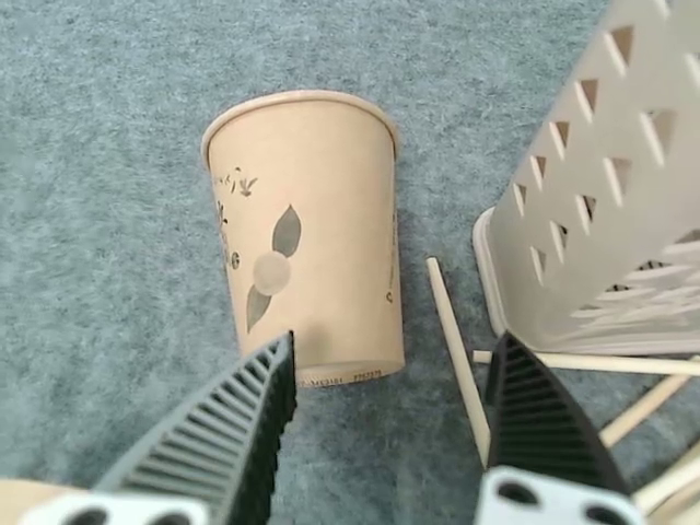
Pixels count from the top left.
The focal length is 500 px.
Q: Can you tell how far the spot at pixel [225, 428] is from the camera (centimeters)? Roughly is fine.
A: 10 centimeters or so.
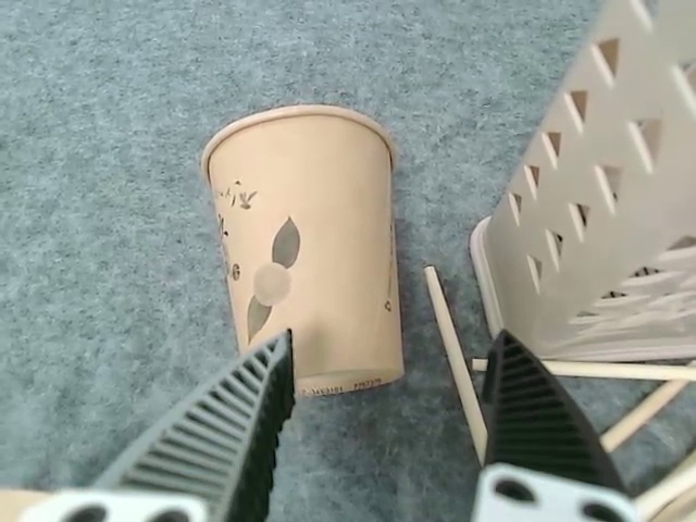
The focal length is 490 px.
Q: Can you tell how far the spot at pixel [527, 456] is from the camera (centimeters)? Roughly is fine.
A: 8 centimeters or so.
